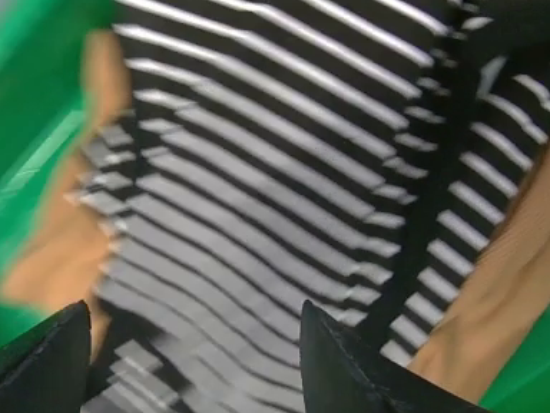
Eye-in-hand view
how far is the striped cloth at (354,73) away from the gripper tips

8.7 centimeters

